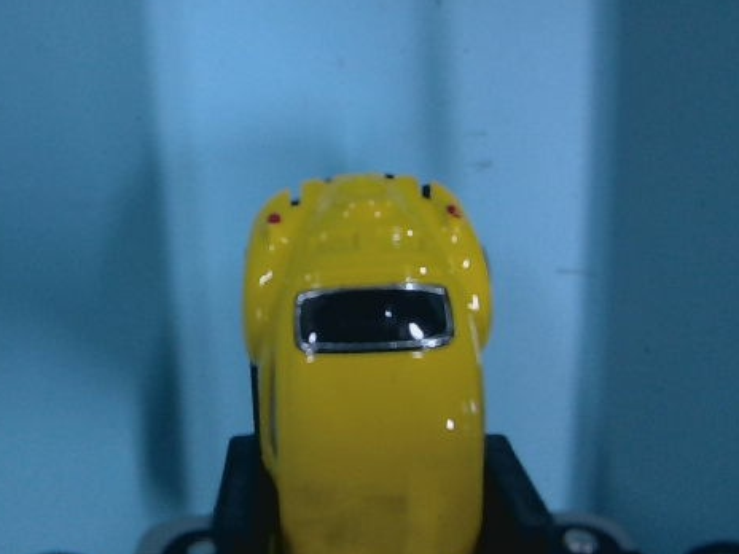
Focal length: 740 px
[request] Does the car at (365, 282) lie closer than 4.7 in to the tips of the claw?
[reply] Yes.
